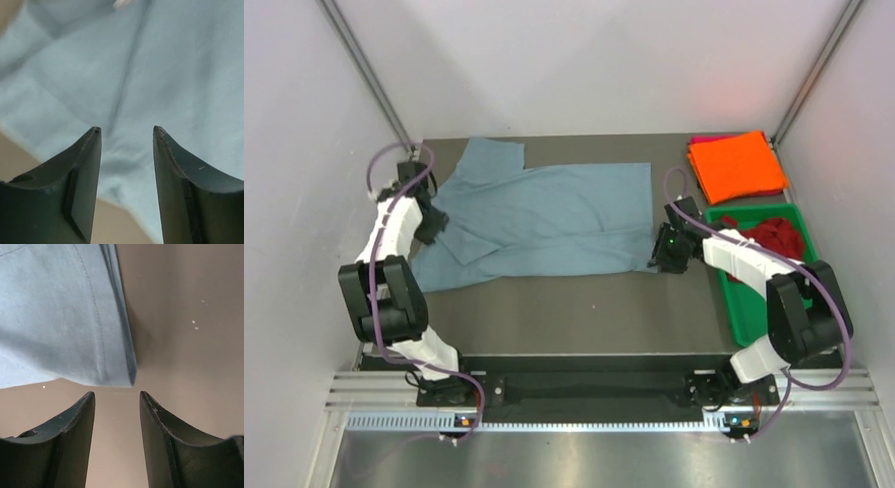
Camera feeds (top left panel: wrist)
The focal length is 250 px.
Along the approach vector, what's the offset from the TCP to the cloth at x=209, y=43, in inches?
Close to 4.3 in.
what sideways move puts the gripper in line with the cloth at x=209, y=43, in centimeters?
Close to 7.8 cm right.
